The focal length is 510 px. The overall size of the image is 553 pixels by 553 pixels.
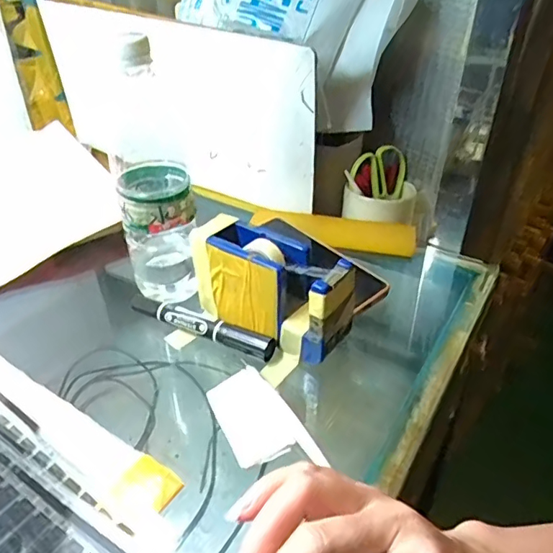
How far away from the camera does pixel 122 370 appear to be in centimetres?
59.7

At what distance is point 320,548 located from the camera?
18.8 centimetres

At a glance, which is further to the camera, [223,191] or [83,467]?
[223,191]

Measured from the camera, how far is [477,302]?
49.1 cm

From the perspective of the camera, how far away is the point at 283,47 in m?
0.493

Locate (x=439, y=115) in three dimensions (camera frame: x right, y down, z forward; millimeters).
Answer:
(180, -177, 560)

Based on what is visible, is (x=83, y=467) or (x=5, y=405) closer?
(x=83, y=467)

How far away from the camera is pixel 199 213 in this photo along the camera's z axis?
0.665 meters

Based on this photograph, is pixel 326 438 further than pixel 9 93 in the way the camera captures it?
No

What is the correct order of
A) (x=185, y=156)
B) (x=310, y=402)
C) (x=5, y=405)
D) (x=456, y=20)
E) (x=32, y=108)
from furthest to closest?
(x=32, y=108)
(x=185, y=156)
(x=456, y=20)
(x=310, y=402)
(x=5, y=405)

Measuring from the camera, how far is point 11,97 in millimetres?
720

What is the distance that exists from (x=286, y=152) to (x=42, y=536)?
42.6 cm

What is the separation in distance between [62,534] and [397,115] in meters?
0.541

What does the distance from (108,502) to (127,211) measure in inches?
8.82

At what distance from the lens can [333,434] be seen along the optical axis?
0.615 metres

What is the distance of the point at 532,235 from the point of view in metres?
1.196

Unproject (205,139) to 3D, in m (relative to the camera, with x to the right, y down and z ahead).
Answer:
(-0.088, -0.170, 0.630)

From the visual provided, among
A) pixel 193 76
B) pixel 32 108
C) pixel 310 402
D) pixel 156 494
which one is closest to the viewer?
pixel 156 494

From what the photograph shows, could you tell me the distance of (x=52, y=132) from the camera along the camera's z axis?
0.677 metres

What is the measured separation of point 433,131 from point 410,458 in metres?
0.380

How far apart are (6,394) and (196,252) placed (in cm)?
17.9

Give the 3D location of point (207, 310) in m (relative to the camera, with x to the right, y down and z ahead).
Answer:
(-0.063, 0.031, 0.457)

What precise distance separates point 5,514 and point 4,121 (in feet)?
1.979
